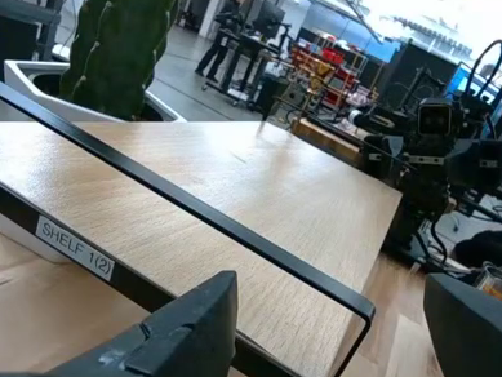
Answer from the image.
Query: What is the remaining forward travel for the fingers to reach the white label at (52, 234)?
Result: 0.058 m
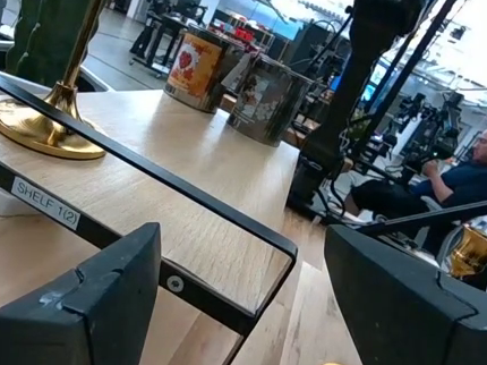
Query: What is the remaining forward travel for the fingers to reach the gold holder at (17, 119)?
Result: 0.115 m
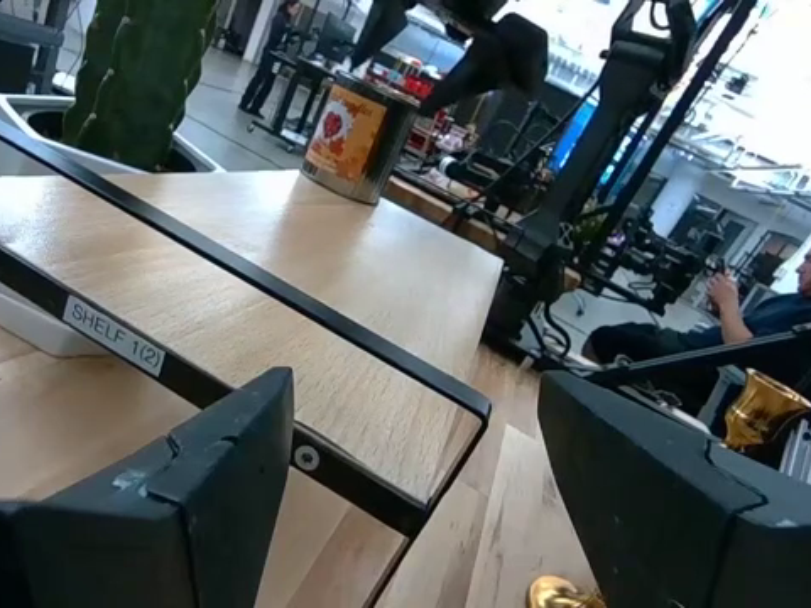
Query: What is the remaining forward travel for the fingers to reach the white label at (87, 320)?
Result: 0.060 m
